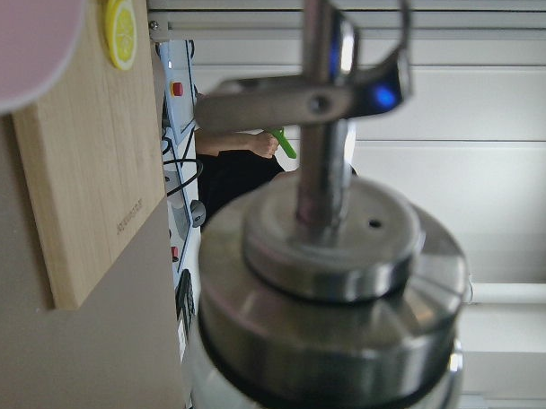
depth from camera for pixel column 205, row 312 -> About 13.8 cm
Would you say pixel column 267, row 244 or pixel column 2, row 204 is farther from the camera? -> Pixel column 2, row 204
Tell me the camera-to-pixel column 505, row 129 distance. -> About 229.9 cm
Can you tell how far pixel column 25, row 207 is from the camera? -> About 26.2 cm
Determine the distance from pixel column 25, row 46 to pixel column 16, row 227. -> About 22.1 cm
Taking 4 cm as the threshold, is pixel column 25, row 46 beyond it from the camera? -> Yes
